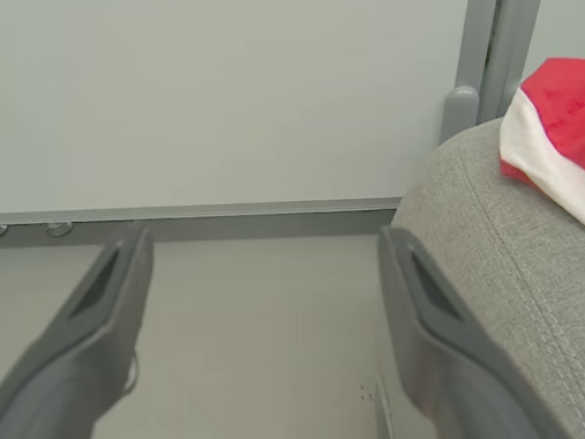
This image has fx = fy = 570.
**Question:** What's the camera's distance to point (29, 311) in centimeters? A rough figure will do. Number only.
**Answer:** 75

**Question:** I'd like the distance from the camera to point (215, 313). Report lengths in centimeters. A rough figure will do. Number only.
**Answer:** 74

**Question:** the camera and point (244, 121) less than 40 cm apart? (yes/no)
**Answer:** No.

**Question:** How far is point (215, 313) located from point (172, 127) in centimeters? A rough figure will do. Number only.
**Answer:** 25

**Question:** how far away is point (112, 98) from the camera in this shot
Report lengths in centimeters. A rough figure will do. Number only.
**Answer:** 69

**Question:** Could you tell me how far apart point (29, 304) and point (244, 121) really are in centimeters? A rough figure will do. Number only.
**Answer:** 40

